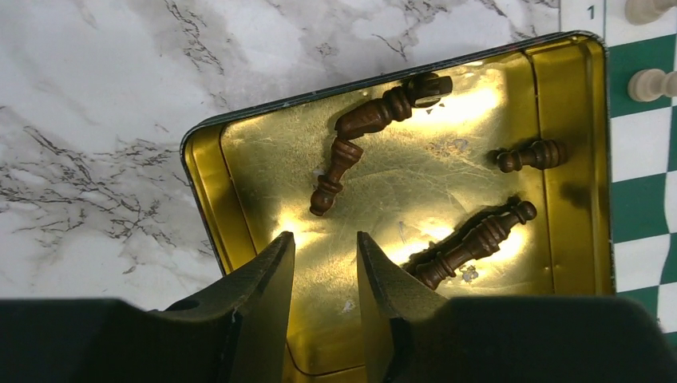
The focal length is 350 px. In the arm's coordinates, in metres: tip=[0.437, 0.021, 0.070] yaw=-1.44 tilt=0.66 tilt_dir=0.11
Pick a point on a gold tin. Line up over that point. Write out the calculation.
Gold tin: pixel (203, 183)
Where the gripper would land: (326, 215)
Gap right in the image ≈ -0.053 m
Gap up in the image ≈ 0.023 m
Image right, in the arm's axes = (cos(yaw), sin(yaw)) = (cos(-1.44), sin(-1.44)) = (0.130, -0.991)
Image up, in the arm's axes = (-sin(yaw), cos(yaw)) = (0.991, 0.130)
Move = gap right × image right + gap up × image up = -0.053 × (0.130, -0.991) + 0.023 × (0.991, 0.130) = (0.016, 0.056) m
New position = tip + move = (0.437, 0.021) + (0.016, 0.056) = (0.453, 0.077) m
Distance to move = √(0.016² + 0.056²) = 0.058 m
Lined up before moving (within 0.02 m)? 0.058 ≥ 0.02, so no
